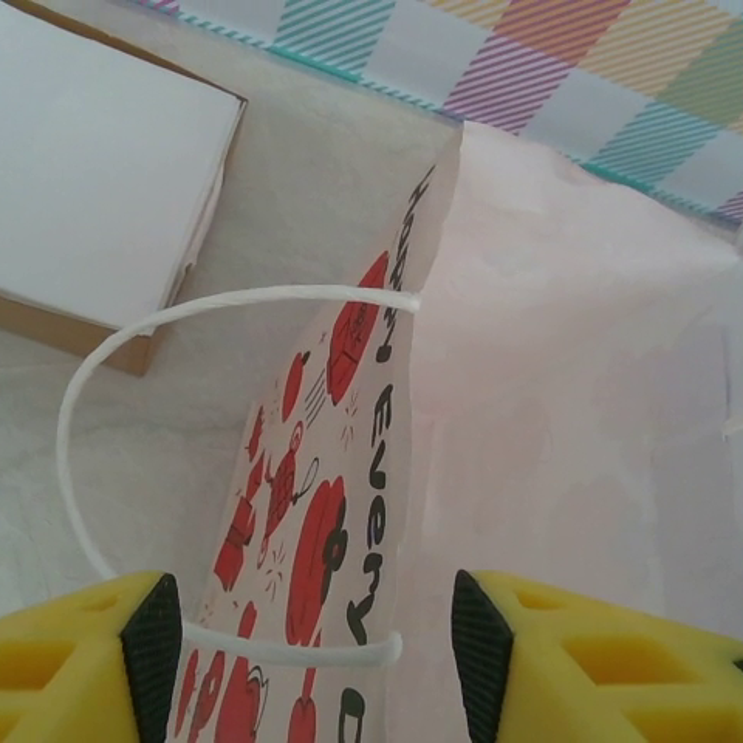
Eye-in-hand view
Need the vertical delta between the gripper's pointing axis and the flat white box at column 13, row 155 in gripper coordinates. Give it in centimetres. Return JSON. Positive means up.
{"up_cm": 3.2}
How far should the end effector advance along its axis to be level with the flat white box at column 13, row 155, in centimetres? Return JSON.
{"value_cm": 31.1}
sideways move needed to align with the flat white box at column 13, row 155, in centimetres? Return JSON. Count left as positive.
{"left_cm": 17.7}
